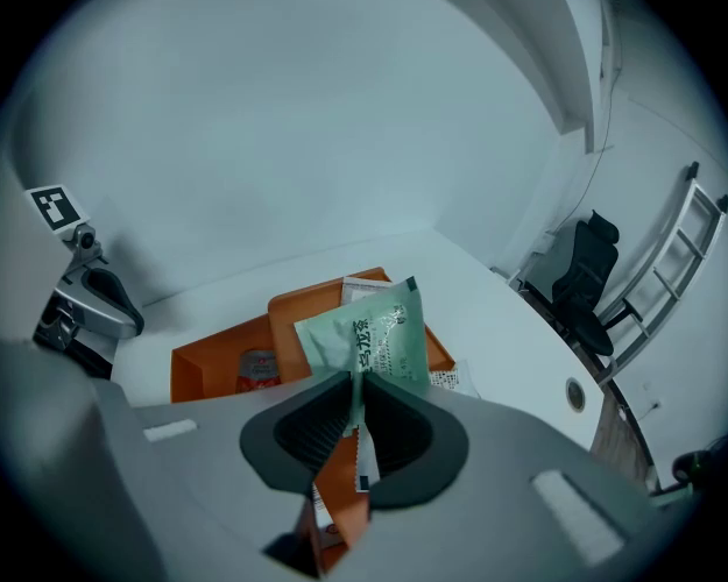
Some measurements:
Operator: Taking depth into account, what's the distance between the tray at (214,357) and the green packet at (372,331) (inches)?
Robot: 8.1
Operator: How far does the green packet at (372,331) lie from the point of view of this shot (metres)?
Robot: 0.113
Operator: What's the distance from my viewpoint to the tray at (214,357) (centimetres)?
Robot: 17.1
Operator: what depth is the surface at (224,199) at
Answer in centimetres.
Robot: 21.0
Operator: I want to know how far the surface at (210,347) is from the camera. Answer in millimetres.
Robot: 160
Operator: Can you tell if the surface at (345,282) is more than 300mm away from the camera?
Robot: no
